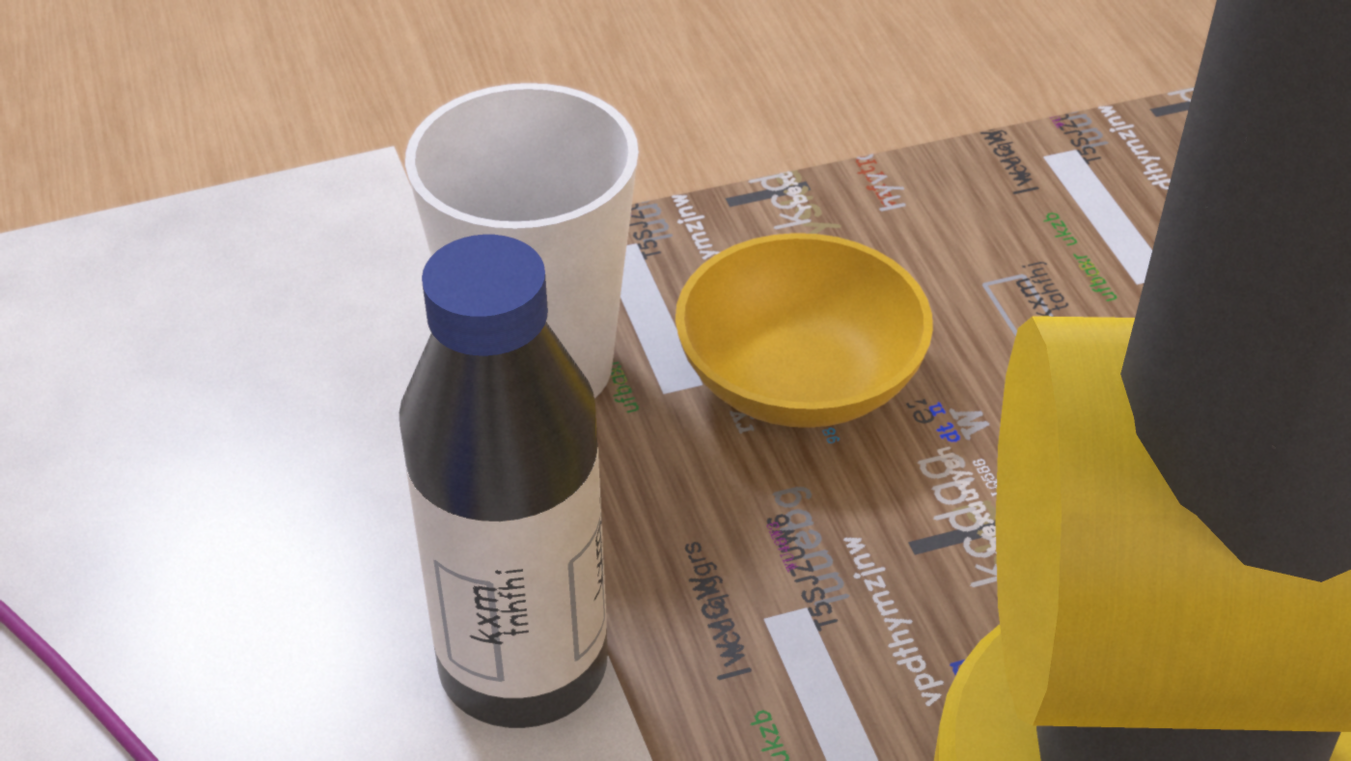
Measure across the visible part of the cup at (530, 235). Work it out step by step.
True span: about 6.4 cm
Edges: (422, 222), (625, 247)
Apparent span = sqrt((625 - 422)^2 + (247 - 222)^2) = 205 px
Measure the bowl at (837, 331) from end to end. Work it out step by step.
True span: about 8.5 cm
Edges: (676, 324), (930, 336)
Apparent span = sqrt((930 - 676)^2 + (336 - 324)^2) = 254 px
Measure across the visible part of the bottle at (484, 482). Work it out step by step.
True span: about 5.0 cm
Edges: (409, 488), (598, 473)
Apparent span = sqrt((598 - 409)^2 + (488 - 473)^2) = 190 px
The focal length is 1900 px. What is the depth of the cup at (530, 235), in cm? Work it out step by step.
Depth = focal length * true span / apparent span = 1900 * 6.4 / 205 = 59.3 cm
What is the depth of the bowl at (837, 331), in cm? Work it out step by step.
Depth = focal length * true span / apparent span = 1900 * 8.5 / 254 = 63.6 cm
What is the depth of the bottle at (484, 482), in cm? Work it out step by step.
Depth = focal length * true span / apparent span = 1900 * 5.0 / 190 = 50.0 cm
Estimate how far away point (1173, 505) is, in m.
0.394
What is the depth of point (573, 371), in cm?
48.8
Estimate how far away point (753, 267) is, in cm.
66.9
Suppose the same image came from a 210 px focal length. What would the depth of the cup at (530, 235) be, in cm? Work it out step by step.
Depth = focal length * true span / apparent span = 210 * 6.4 / 205 = 6.6 cm
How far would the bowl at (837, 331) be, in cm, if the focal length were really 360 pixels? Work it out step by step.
Depth = focal length * true span / apparent span = 360 * 8.5 / 254 = 12.0 cm
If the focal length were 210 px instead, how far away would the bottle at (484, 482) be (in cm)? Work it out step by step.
Depth = focal length * true span / apparent span = 210 * 5.0 / 190 = 5.5 cm
